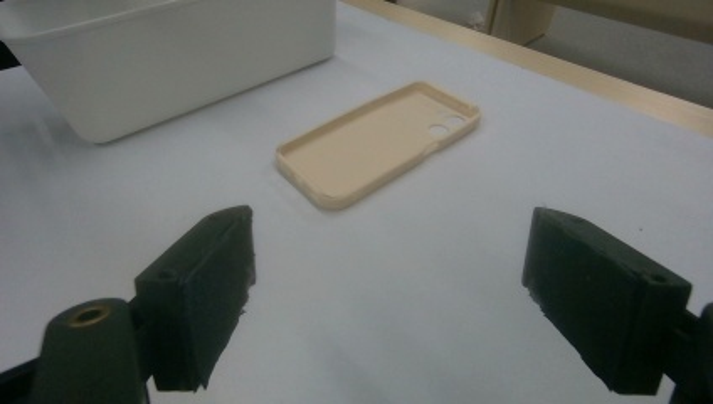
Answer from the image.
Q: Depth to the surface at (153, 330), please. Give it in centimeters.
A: 6.5 centimetres.
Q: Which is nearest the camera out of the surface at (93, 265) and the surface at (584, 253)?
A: The surface at (584, 253).
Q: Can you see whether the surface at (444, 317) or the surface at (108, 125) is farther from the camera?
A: The surface at (108, 125).
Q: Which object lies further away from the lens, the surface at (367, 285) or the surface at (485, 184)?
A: The surface at (485, 184).
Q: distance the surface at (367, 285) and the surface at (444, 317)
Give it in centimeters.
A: 4.6 centimetres.
